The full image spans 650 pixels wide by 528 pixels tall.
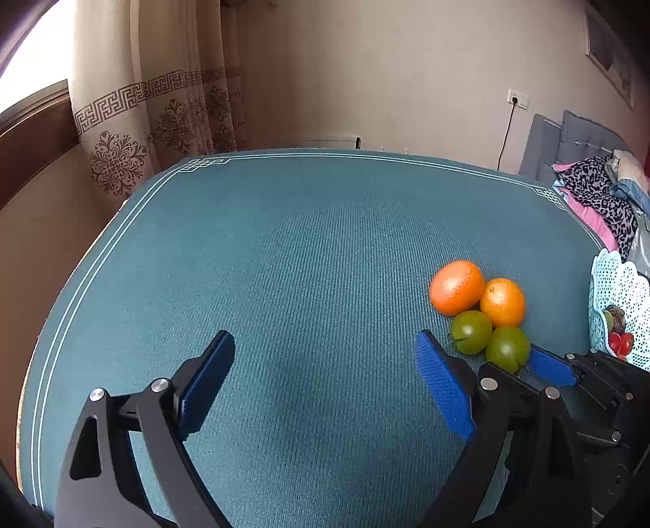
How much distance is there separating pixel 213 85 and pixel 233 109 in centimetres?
34.1

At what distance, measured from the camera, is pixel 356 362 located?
14.5cm

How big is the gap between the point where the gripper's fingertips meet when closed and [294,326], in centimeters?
3.5

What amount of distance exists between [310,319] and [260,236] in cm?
9.6

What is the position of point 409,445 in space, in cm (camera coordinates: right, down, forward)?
(4.9, 10.0, 10.7)

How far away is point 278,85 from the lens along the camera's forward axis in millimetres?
970

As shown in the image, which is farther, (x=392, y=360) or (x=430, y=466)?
(x=392, y=360)

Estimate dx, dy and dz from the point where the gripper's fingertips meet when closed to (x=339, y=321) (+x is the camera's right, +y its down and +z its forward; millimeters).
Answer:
(12, 2, 33)

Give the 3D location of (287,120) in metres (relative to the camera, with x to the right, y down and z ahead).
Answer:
(-0.174, -0.741, 1.109)

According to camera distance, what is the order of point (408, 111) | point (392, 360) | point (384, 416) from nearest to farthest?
point (384, 416) → point (392, 360) → point (408, 111)

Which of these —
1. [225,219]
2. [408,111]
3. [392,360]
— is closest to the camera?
[392,360]

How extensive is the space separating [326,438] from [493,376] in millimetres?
91

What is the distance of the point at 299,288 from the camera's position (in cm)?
18.2

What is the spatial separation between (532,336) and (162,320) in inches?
11.59

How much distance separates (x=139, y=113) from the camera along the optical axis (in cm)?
31.5

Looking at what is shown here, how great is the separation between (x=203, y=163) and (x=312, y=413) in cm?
38.6

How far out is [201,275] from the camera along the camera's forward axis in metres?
0.19

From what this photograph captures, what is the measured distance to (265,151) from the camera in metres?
0.38

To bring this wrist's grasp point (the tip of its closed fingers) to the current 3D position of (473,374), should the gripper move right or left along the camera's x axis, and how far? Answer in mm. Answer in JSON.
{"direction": "right", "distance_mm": 55}

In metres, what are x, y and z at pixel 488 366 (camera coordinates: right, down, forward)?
(0.065, 0.039, 0.077)

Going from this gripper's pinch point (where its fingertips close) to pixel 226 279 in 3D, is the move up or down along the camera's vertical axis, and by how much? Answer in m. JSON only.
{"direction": "up", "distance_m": 0.025}

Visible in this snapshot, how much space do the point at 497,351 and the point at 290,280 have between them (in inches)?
6.04

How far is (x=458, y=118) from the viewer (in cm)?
103.8

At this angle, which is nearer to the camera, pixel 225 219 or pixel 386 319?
pixel 386 319

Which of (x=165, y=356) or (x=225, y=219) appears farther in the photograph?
(x=225, y=219)

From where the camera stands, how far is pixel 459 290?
0.14 meters

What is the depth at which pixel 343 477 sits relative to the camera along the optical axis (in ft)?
0.32
